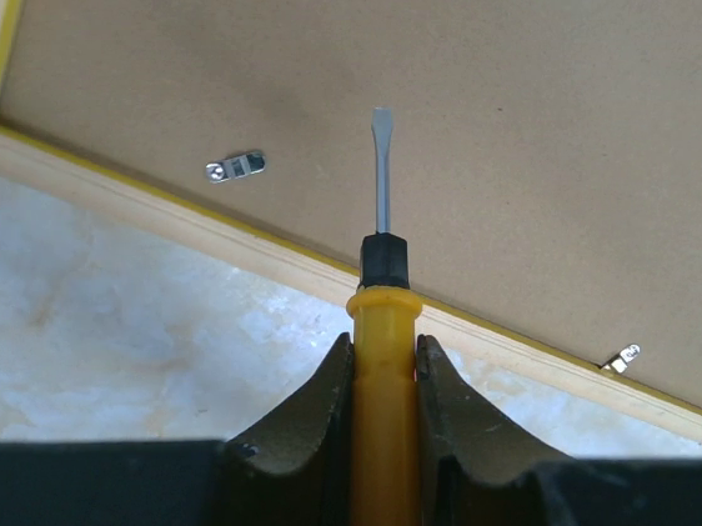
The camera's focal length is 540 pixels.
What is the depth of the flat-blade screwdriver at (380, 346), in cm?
12.6
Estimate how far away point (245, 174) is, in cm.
21.1
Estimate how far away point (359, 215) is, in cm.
22.4
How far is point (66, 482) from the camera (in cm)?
3.3
